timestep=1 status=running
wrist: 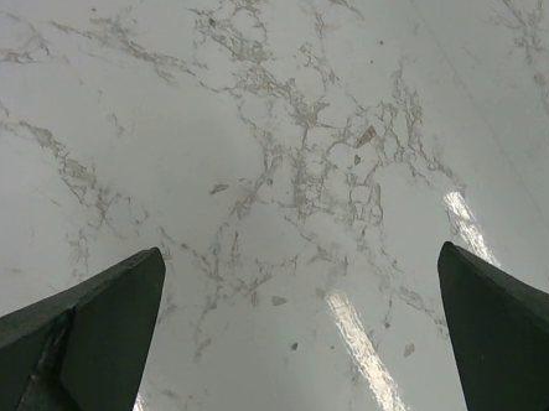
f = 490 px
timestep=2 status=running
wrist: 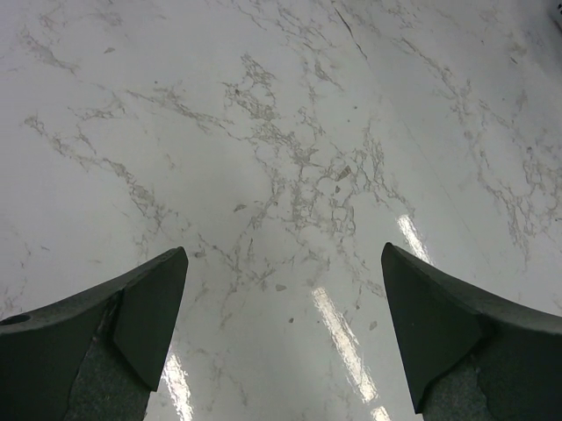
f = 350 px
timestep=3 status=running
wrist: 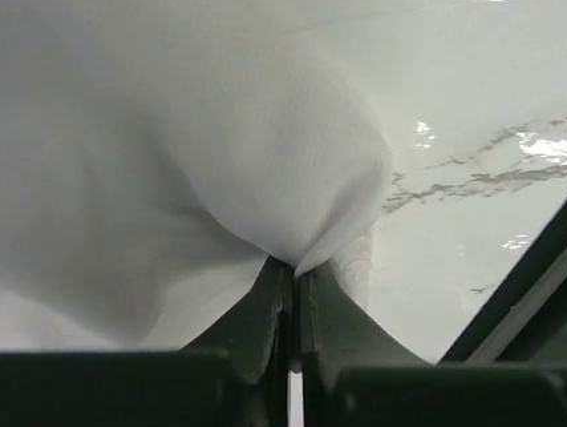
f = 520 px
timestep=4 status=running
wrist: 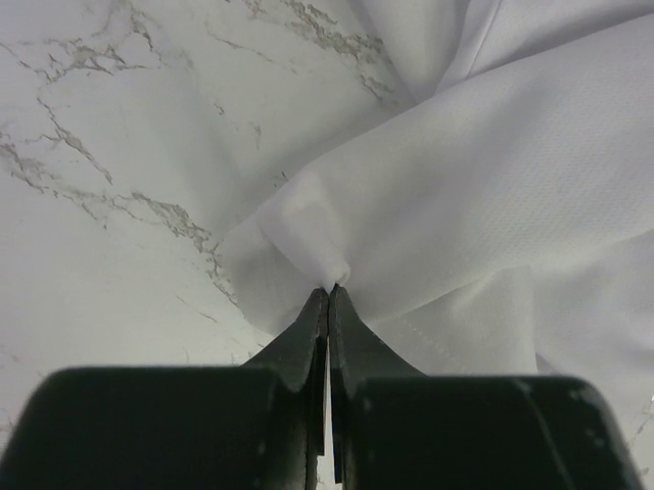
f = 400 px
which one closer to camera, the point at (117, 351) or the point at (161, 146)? the point at (161, 146)
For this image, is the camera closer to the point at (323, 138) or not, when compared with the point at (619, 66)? no
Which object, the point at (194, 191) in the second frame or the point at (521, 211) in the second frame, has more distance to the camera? the point at (521, 211) in the second frame
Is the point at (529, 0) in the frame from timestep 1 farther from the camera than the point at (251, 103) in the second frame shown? yes
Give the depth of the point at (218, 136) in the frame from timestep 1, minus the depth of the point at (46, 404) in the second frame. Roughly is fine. 12 inches
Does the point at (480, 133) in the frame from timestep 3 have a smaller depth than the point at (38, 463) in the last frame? no
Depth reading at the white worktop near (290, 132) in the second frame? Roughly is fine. 16 inches
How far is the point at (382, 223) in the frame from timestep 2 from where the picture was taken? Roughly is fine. 15 inches
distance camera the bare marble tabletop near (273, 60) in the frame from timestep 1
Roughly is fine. 15 inches
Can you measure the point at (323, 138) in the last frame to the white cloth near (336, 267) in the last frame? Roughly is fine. 2 inches
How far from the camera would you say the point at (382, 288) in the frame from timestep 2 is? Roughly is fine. 14 inches
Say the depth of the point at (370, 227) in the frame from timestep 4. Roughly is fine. 6 inches
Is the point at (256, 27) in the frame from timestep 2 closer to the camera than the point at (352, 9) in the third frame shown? no
